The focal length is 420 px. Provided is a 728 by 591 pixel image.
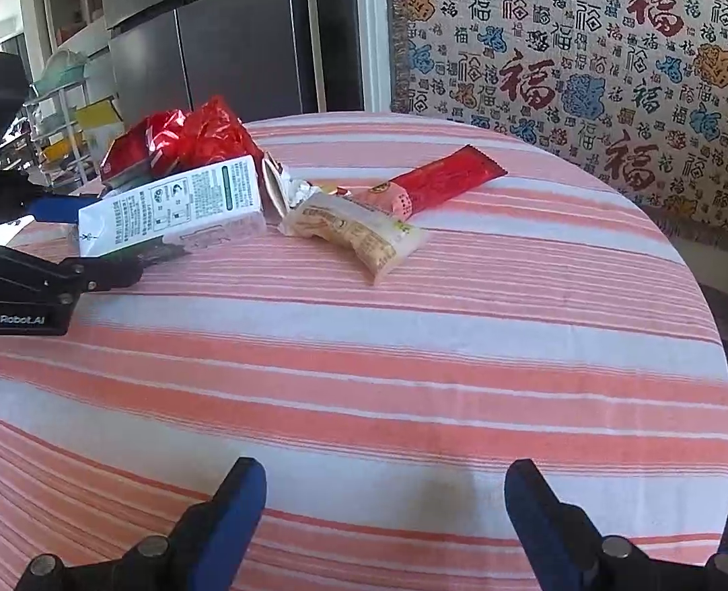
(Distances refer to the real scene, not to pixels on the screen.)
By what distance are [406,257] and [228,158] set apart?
13.0 cm

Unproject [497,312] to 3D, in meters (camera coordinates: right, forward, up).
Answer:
(0.063, 0.192, -0.007)

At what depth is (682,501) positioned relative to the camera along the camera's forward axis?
10.4 cm

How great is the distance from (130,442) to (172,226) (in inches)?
5.26

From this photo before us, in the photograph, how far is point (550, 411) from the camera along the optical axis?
0.471 feet

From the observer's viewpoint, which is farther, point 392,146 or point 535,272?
point 392,146

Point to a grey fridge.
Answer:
[230,0]

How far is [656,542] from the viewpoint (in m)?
0.094

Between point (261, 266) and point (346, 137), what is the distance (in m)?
0.250

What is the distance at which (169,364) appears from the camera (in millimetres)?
177

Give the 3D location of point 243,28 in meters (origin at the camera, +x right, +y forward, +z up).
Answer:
(-0.303, 0.853, 0.674)

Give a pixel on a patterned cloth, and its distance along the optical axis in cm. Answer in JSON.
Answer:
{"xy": [626, 82], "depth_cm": 60.5}

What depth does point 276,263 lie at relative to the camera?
23.5 centimetres

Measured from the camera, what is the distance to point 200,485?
128 millimetres

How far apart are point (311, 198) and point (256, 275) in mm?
66

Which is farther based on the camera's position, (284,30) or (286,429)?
(284,30)

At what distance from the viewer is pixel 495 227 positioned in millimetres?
257

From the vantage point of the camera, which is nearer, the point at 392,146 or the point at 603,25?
the point at 392,146

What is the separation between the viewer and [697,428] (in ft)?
0.420
